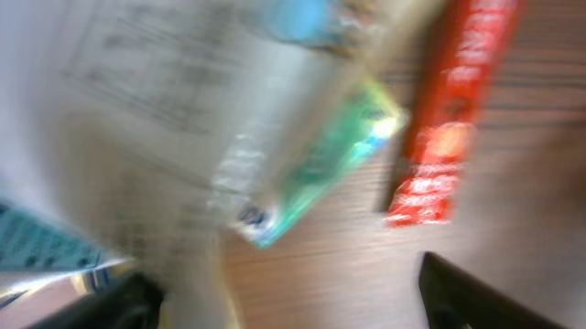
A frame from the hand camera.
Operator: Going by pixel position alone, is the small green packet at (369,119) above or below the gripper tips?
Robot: Above
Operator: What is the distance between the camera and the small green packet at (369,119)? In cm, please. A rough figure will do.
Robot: Around 13 cm
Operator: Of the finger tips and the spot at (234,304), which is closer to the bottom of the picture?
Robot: The spot at (234,304)
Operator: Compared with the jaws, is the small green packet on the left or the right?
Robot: Right
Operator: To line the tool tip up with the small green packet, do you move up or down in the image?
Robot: Up
